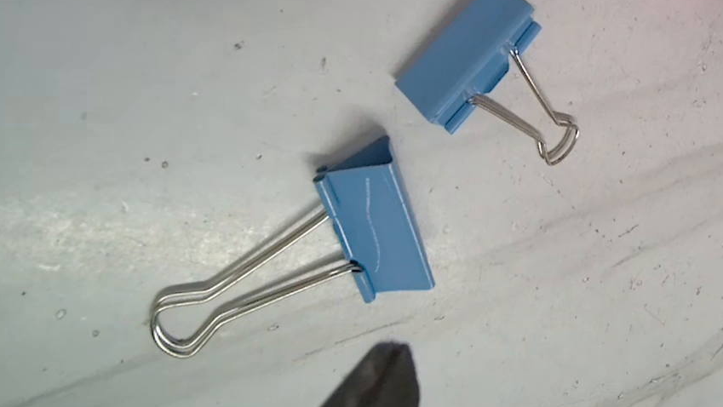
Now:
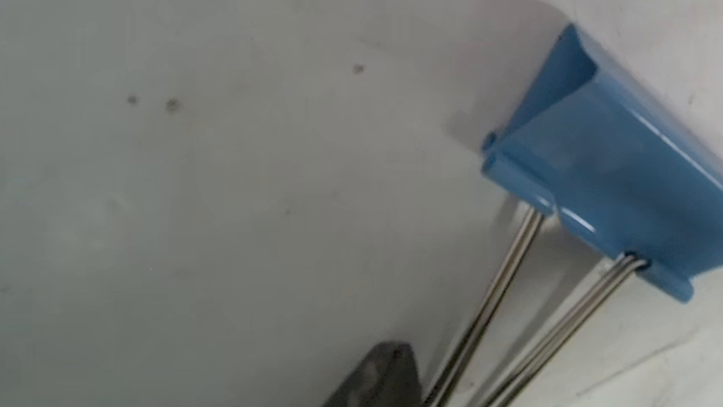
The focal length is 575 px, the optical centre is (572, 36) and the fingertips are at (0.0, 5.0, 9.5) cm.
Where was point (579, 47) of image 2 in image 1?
[385, 147]
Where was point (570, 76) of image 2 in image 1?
[375, 158]
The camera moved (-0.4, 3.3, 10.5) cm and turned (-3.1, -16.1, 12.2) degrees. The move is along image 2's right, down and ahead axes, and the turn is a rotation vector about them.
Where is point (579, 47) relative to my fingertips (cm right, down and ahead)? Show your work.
In image 1: (385, 147)
Lens distortion: small, but non-square pixels can throw off triangulation
Depth ≈ 9.3 cm
Right of the camera = (x - centre x) · depth / focal length = (579 - 572) · 9.3 / 575 = 0.1 cm
Down from the camera = (y - centre y) · depth / focal length = (47 - 36) · 9.3 / 575 = 0.2 cm
Offset = (right, down, depth) - fingertips = (0.1, 0.2, 9.3) - (0.0, 5.0, 9.5) = (0.1, -4.8, -0.2) cm
Between the fingers? no
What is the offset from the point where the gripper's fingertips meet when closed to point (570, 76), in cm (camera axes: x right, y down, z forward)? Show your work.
In image 1: (375, 158)
Lens distortion: small, but non-square pixels can throw off triangulation
Depth ≈ 9.1 cm
Right of the camera = (x - centre x) · depth / focal length = (570 - 572) · 9.1 / 575 = 0.0 cm
Down from the camera = (y - centre y) · depth / focal length = (76 - 36) · 9.1 / 575 = 0.6 cm
Offset = (right, down, depth) - fingertips = (0.0, 0.6, 9.1) - (0.0, 5.0, 9.5) = (0.0, -4.4, -0.4) cm
Between the fingers? no
